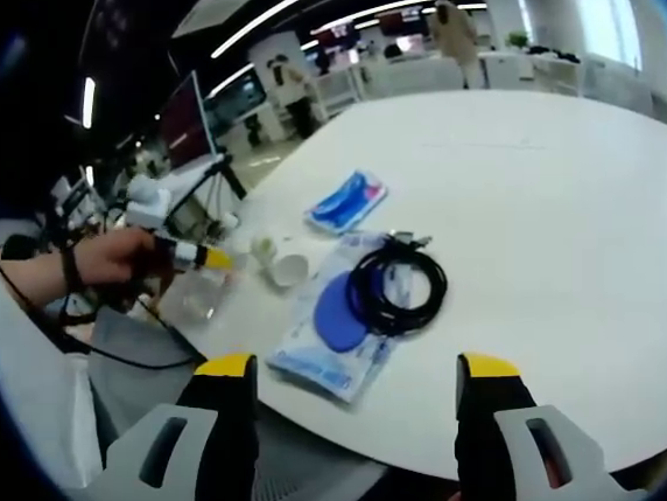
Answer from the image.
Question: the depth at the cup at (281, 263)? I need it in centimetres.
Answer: It's roughly 31.9 cm from the lens.

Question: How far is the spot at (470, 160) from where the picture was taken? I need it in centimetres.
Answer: 39.9 cm or so.

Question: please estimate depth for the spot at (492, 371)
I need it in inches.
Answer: 3.0 in or so.

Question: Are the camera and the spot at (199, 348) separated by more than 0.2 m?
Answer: yes

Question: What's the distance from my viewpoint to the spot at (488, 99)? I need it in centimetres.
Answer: Approximately 62.7 cm.

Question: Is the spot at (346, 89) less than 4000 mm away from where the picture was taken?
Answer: yes

